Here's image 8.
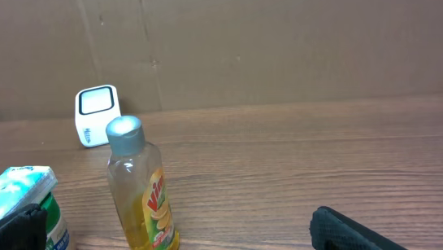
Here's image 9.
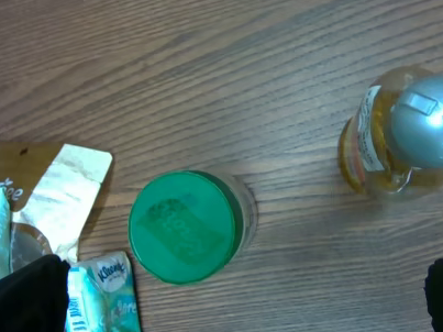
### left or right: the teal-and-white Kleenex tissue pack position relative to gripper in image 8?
left

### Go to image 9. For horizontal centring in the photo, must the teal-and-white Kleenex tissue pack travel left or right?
right

